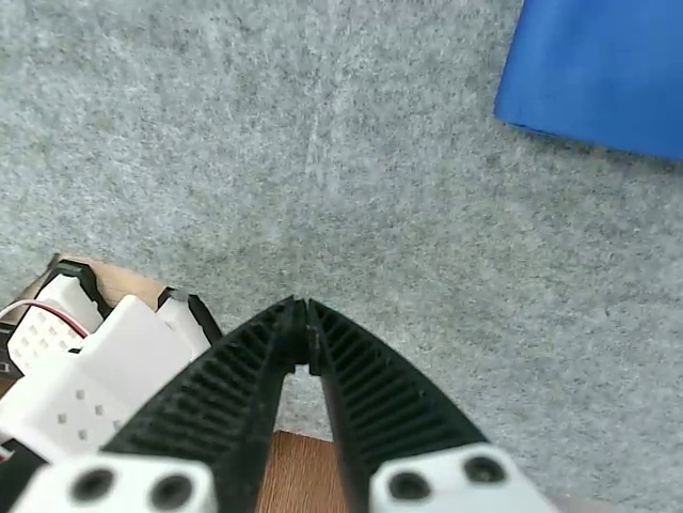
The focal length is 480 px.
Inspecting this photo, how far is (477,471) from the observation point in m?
0.077

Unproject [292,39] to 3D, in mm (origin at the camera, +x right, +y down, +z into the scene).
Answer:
(-16, -77, 176)

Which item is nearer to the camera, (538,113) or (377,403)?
(377,403)

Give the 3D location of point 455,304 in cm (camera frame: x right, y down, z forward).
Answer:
(5.6, 2.4, 22.7)

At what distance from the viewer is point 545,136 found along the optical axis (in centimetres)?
18.6

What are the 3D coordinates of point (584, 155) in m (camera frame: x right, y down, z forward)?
(0.096, -0.037, 0.188)

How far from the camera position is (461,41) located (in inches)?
6.77

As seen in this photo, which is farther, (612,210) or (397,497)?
(612,210)

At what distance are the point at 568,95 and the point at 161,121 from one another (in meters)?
0.154

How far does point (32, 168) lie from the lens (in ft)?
0.697

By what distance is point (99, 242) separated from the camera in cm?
22.9

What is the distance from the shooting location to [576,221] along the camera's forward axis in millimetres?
201

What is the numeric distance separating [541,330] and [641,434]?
0.300 ft

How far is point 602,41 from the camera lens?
16.1 cm

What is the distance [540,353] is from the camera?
237 millimetres

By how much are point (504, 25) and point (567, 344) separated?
14.8 centimetres

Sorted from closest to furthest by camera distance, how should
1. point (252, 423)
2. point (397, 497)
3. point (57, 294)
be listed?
point (397, 497) → point (252, 423) → point (57, 294)

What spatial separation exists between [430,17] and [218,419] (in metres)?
0.148

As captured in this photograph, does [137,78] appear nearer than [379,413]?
No

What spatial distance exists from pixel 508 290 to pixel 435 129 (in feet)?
0.270

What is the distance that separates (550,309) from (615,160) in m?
0.071

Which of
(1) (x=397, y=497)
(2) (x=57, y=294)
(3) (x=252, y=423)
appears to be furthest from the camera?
(2) (x=57, y=294)

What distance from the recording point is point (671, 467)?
0.266 metres
